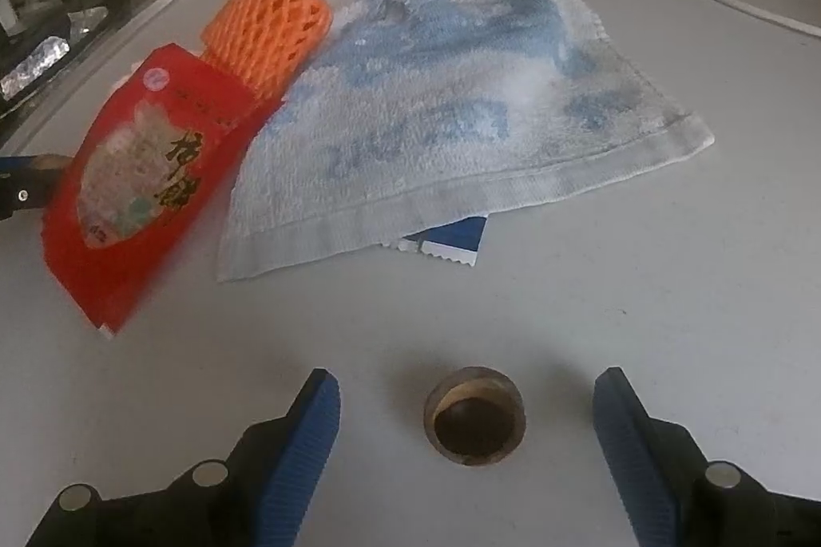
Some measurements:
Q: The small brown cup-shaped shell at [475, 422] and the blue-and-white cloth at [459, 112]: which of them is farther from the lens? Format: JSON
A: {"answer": "blue-and-white cloth"}
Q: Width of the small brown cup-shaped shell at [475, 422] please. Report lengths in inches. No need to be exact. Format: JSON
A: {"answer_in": 1}
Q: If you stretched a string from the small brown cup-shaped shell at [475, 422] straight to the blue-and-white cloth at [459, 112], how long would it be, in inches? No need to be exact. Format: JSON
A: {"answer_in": 4}
